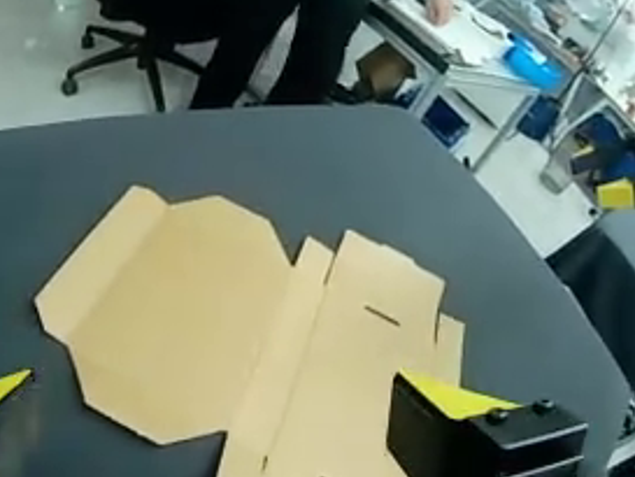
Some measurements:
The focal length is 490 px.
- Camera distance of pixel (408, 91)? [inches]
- The distance between the lens and pixel (408, 91) is 87.2in.
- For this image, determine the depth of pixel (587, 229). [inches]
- The range from the camera to pixel (587, 229) is 44.9in.
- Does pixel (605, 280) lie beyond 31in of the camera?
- Yep.
